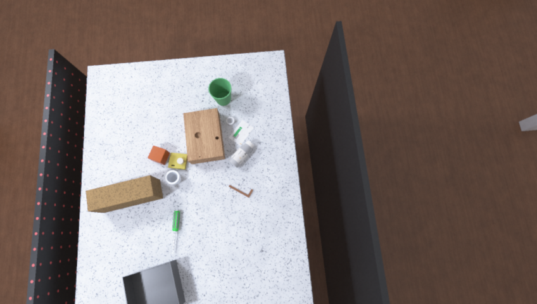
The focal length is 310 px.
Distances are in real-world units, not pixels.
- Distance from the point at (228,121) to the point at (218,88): 12.7 centimetres
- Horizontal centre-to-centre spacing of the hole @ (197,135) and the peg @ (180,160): 10.8 centimetres
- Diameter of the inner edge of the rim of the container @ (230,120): 2.1 centimetres
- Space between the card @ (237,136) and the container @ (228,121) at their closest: 1.6 centimetres
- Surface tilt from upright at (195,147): 90 degrees
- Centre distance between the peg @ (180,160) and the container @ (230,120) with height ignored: 23.2 centimetres
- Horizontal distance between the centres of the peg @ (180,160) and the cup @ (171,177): 6.4 centimetres
